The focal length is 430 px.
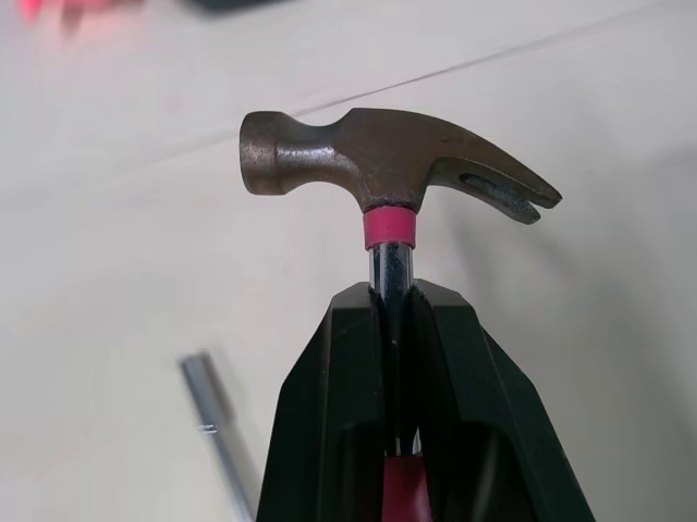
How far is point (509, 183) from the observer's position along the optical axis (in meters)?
0.099

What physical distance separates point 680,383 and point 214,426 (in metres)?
0.188

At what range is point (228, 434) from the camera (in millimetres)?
180

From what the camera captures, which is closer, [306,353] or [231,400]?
[306,353]

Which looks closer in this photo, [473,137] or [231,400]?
[473,137]

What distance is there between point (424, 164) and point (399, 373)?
0.154ft

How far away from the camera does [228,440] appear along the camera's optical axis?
0.179 m

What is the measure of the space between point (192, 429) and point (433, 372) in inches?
6.02

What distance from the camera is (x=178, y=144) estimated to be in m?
0.259

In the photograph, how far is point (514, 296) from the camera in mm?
190

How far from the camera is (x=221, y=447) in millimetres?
178

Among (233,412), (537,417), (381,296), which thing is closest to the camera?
(537,417)

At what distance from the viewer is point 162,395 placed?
0.192 m

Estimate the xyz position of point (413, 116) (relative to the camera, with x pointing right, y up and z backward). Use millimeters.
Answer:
(15, 34, -101)

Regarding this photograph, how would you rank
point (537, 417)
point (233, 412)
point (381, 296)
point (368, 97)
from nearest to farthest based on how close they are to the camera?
point (537, 417) < point (381, 296) < point (233, 412) < point (368, 97)

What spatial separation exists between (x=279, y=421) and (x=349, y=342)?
0.016 m

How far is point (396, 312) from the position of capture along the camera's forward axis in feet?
0.294

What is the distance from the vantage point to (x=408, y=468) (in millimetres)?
76

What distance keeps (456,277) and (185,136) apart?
0.599 feet

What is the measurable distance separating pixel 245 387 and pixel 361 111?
0.441 feet

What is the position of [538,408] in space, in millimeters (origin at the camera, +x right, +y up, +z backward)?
(27, -22, -62)

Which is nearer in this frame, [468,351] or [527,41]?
[468,351]

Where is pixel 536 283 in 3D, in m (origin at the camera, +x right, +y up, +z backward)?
(0.082, -0.010, -0.190)
